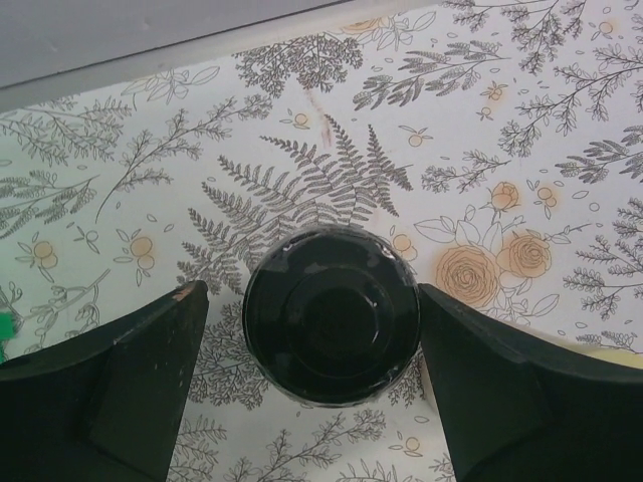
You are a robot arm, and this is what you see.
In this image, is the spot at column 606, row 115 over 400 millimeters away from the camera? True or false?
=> False.
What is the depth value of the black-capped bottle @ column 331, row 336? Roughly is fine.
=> 106 millimeters.
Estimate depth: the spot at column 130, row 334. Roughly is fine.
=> 93 millimeters.
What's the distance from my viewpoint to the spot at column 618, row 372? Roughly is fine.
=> 70 millimeters.
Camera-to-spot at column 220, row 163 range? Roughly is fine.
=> 243 millimeters.
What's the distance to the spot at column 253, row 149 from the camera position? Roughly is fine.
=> 245 millimeters.
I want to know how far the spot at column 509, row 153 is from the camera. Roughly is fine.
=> 249 millimeters.
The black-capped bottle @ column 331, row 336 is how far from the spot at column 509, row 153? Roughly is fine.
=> 204 millimeters.
